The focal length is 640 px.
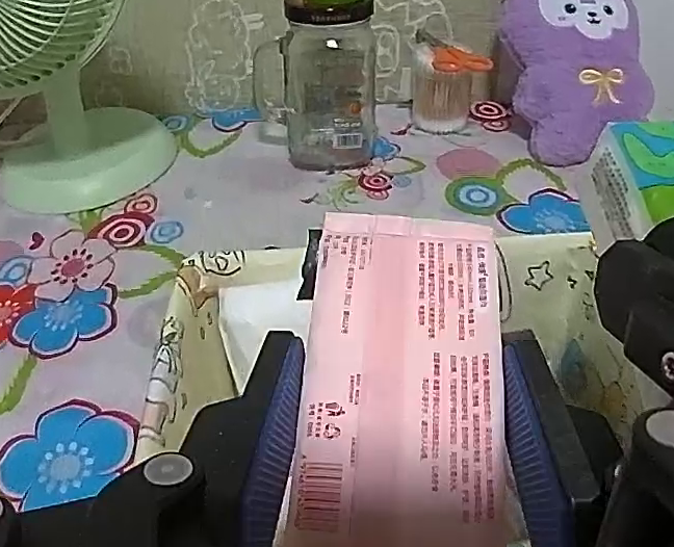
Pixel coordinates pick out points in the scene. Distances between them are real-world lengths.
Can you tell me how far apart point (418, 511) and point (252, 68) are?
22.55 inches

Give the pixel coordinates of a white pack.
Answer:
(260, 327)

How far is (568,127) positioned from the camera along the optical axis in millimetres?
507

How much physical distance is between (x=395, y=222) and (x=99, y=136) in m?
0.48

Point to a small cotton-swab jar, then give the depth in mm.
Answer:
(447, 87), 551 mm

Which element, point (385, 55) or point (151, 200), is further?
point (385, 55)

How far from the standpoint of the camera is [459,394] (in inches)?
4.62

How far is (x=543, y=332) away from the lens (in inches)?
11.90

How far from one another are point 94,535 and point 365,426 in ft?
0.18

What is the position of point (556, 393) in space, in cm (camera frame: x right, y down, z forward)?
(3.5, 2.0, 9.9)

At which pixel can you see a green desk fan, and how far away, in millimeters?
[5, 20], 354 millimeters

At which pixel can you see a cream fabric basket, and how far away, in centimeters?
(172, 363), 22.9 centimeters

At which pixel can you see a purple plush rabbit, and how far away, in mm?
(582, 51), 495 mm

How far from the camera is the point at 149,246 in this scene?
44.9 cm

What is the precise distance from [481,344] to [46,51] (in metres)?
0.38

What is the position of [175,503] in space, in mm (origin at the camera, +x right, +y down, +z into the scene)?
(-21, 30, 77)

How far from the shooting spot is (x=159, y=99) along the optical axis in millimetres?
627

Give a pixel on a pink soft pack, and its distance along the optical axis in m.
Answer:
[403, 425], 0.114 m

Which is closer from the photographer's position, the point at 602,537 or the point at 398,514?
the point at 602,537

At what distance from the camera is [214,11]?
0.58 meters

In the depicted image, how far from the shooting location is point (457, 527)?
106 mm

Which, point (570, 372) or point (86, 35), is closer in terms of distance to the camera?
point (570, 372)

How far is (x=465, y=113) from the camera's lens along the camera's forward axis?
0.58m
